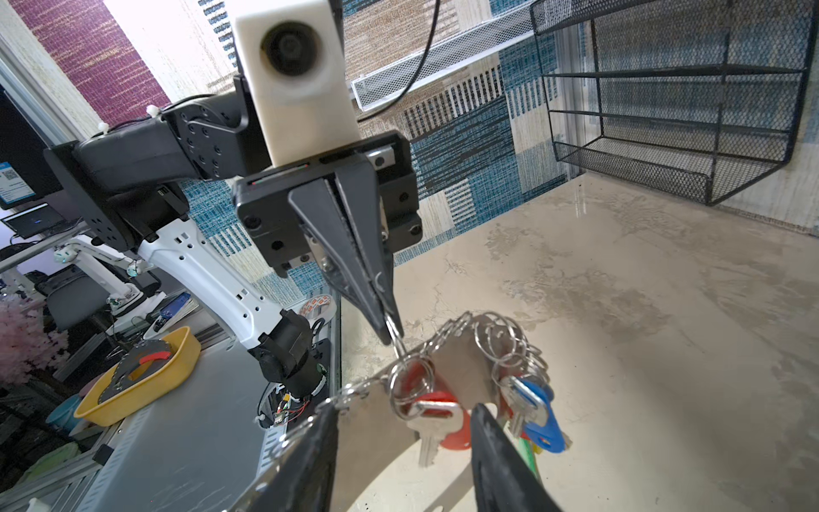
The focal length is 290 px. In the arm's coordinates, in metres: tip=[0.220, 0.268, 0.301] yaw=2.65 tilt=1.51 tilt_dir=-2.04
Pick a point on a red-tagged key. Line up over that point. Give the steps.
Red-tagged key: pixel (436, 421)
Where the gripper would land: below the picture
Error right in the picture ≈ 0.006 m
Error up in the picture ≈ 0.010 m
Picture right, in the arm's axes = (cos(yaw), sin(yaw)) = (cos(2.65), sin(2.65)) = (-0.882, 0.472)
Picture up, in the arm's axes = (-sin(yaw), cos(yaw)) = (-0.472, -0.882)
Move = error right × picture right + error up × picture up = 0.006 × (-0.882, 0.472) + 0.010 × (-0.472, -0.882) = (-0.010, -0.006) m
Target = tip + move = (0.220, 0.268) + (-0.010, -0.006) = (0.210, 0.262) m
Distance to move = √((-0.010)² + (-0.006)²) = 0.012 m
Lined up before the move (within 0.02 m)? 0.012 < 0.02, so yes
